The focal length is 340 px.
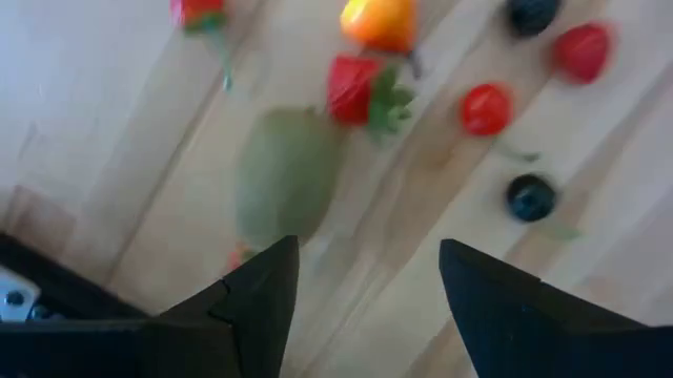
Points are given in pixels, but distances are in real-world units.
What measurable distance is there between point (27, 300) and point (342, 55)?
21.4cm

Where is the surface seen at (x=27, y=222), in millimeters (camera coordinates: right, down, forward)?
(-184, 18, 198)

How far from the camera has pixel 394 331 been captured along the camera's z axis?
212 mm

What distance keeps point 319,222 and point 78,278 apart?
157 millimetres

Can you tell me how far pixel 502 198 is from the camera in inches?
7.48

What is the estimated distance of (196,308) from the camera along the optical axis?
6.3 cm

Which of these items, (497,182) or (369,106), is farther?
(497,182)

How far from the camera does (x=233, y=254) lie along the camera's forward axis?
201 mm

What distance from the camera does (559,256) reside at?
198 mm

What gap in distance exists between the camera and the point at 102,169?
0.624 ft

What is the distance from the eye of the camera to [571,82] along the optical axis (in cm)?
17.3

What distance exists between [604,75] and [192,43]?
21.2 cm

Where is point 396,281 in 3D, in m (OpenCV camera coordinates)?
(0.034, 0.054, 0.204)

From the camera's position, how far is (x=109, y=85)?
7.05 inches

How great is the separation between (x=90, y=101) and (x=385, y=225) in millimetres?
174

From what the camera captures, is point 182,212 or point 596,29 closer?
point 596,29

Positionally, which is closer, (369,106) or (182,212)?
(369,106)

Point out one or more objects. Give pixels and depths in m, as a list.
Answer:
- brownish-green oval kiwi-like fruit (286, 189): 0.152 m
